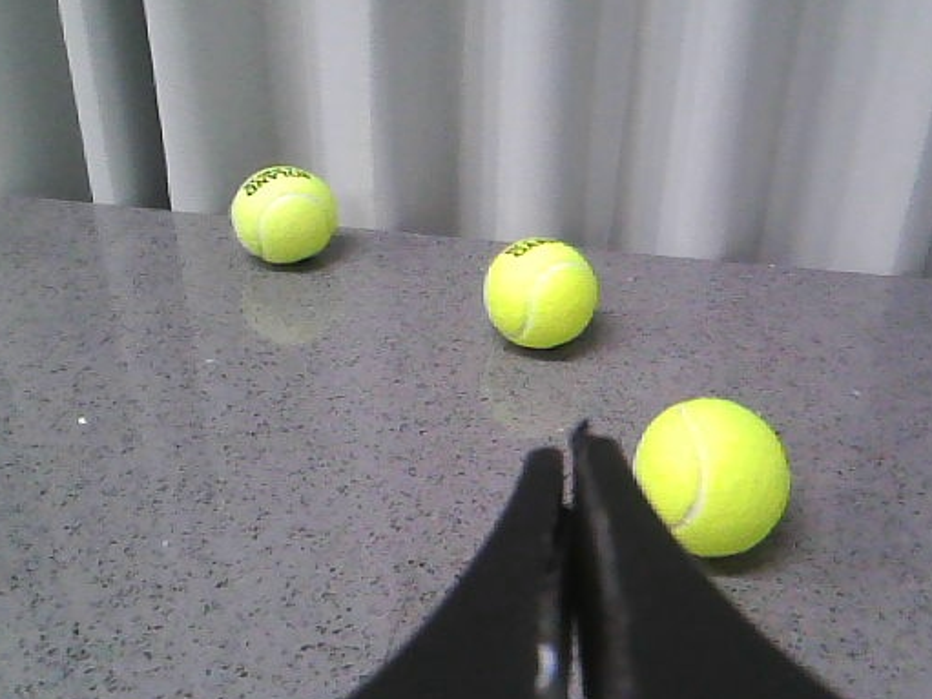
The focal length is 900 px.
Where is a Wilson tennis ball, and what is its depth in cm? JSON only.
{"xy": [712, 468], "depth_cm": 36.9}
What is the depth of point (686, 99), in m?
0.65
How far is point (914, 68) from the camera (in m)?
0.63
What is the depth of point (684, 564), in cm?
8.4
